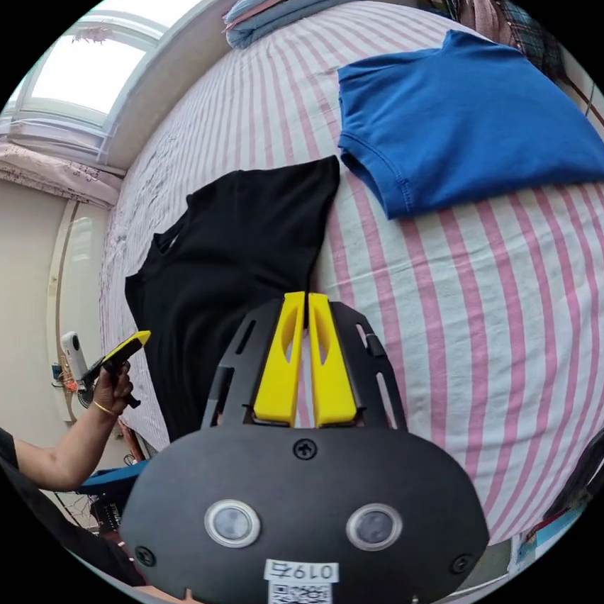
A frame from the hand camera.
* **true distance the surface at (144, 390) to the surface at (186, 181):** 76.5 cm
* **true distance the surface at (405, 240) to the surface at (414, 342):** 9.2 cm
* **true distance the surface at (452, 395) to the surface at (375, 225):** 17.3 cm
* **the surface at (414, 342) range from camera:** 15.5 cm
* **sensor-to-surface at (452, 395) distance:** 13.2 cm
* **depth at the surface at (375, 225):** 17.8 cm
